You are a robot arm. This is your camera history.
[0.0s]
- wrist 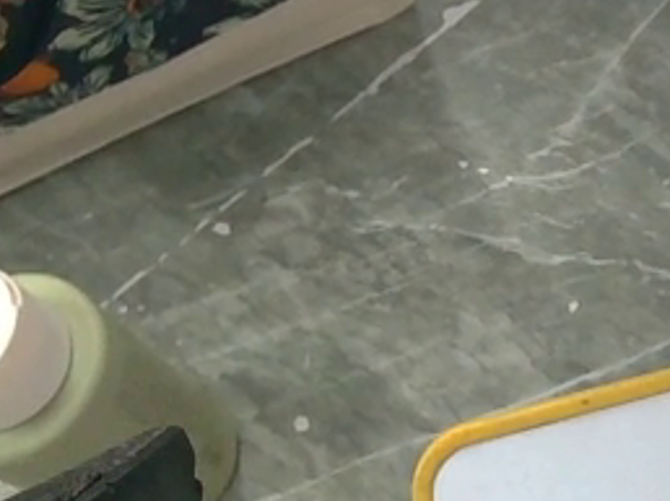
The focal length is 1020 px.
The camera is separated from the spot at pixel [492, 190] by 19.1 in.
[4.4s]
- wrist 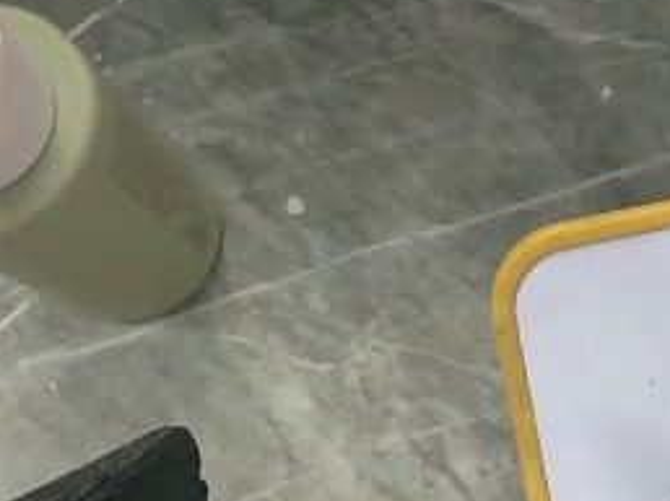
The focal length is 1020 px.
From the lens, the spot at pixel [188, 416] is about 15.7 in away.
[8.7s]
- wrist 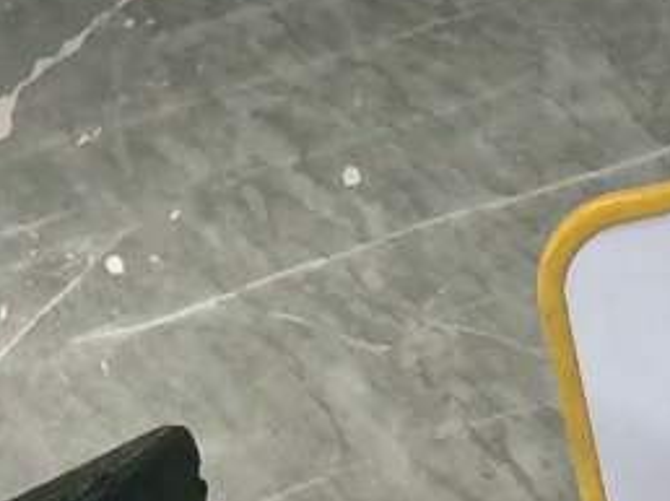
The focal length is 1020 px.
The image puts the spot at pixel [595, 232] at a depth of 8.5 in.
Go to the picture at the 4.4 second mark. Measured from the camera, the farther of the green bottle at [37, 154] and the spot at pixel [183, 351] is the spot at pixel [183, 351].
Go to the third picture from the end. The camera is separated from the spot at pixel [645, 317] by 17.1 in.
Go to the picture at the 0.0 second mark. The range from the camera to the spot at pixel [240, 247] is 20.1 in.
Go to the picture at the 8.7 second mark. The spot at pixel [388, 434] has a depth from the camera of 14.2 in.
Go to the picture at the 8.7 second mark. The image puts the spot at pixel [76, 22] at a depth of 17.1 in.
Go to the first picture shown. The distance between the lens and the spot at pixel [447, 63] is 20.7 in.
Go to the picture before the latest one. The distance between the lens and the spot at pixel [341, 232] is 16.0 in.
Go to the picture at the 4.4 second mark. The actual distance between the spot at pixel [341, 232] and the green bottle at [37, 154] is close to 5.5 in.
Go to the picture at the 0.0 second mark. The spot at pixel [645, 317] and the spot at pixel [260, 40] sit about 10.0 in from each other.
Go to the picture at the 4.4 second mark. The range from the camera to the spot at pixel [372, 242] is 15.9 in.
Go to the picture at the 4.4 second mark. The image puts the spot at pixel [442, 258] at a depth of 15.6 in.
